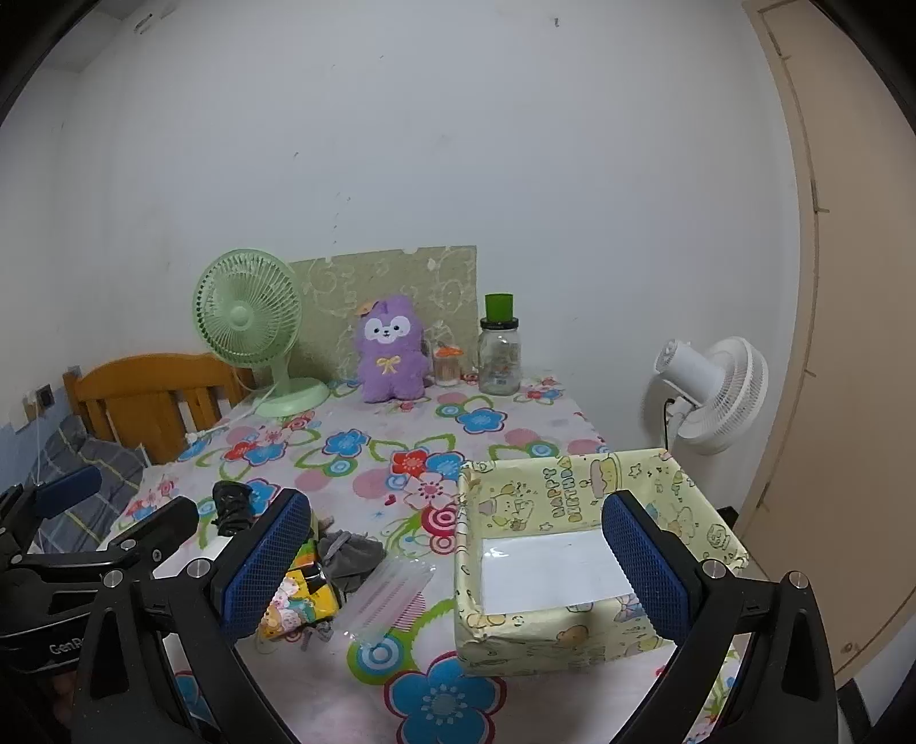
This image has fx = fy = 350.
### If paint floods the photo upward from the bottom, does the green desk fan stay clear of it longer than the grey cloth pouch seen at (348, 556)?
yes

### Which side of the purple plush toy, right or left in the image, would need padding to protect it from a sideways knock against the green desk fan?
left

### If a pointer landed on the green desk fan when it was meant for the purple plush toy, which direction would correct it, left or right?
right

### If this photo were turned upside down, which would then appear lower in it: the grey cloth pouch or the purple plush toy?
the purple plush toy

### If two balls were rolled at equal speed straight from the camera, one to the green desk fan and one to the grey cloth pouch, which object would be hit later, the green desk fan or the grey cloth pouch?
the green desk fan

